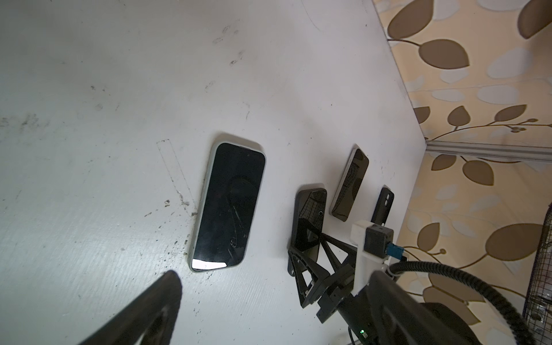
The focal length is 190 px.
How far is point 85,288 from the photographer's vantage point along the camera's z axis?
0.563ft

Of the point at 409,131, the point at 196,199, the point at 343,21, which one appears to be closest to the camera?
the point at 196,199

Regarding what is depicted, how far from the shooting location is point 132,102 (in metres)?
0.171

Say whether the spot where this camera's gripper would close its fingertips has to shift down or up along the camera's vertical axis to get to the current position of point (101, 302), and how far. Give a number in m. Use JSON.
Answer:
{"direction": "down", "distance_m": 0.063}

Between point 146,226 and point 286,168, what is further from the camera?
point 286,168

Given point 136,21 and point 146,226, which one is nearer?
point 136,21

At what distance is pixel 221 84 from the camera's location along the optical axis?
8.51 inches

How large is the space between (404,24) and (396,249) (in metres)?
0.447

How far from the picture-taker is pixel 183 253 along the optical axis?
221 mm

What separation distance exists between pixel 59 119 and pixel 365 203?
1.778ft

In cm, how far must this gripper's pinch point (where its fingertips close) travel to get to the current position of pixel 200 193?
15.7

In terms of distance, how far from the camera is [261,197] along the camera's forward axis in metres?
0.279

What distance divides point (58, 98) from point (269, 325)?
1.289 ft

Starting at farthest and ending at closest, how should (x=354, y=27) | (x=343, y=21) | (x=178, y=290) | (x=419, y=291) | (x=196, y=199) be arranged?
(x=419, y=291) → (x=354, y=27) → (x=343, y=21) → (x=196, y=199) → (x=178, y=290)

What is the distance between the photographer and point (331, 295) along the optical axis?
0.852 ft

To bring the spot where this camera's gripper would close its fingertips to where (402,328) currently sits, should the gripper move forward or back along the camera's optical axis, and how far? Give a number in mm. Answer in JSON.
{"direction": "back", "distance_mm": 23}

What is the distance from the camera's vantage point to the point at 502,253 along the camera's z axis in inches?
22.90

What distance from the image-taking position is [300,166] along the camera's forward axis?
32.1cm

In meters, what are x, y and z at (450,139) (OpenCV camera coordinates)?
(0.654, -0.115, 0.719)

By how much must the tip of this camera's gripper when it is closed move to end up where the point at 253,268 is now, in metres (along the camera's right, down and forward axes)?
(-0.033, 0.087, 0.200)

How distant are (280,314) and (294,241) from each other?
138 millimetres

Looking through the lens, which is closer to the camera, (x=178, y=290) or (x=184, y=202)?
(x=178, y=290)

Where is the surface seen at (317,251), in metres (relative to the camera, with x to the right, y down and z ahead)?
(0.083, 0.146, 0.380)

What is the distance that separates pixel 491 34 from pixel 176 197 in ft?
2.021

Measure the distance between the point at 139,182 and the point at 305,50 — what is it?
10.63 inches

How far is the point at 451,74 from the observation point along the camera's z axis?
48.1 centimetres

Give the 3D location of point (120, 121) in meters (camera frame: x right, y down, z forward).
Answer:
(-0.135, -0.042, 0.168)
